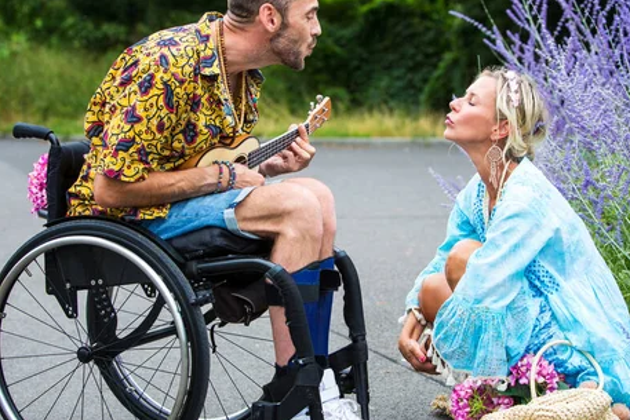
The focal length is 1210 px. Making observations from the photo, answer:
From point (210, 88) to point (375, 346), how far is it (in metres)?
2.00

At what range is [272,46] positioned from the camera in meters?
3.77

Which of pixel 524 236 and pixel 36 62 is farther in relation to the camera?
pixel 36 62

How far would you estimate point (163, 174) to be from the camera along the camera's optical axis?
11.8 ft

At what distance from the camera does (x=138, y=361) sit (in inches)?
197

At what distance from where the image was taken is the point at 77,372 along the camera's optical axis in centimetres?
507

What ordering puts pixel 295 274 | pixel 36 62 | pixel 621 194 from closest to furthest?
pixel 295 274, pixel 621 194, pixel 36 62

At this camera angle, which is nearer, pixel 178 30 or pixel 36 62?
pixel 178 30

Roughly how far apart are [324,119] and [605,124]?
111cm

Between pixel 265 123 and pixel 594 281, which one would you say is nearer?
pixel 594 281

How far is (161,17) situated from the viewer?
20147mm

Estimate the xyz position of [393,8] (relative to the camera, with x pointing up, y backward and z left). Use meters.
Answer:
(3.33, -19.95, -1.30)

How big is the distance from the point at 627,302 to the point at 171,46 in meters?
1.79

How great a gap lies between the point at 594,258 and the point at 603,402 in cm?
52

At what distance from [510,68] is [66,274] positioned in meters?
2.35

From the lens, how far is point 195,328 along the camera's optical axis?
3307 millimetres

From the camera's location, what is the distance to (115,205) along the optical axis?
3.58 metres

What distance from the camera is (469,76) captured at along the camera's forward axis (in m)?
15.9

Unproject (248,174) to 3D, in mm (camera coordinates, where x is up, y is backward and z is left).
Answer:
(109, -3690, 202)

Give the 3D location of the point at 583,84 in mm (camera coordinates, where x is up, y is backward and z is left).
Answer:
(489, -4672, -1048)

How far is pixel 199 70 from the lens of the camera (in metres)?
3.62

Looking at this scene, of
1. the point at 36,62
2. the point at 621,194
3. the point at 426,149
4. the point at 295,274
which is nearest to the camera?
the point at 295,274

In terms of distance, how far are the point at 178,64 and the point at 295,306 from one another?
821 mm
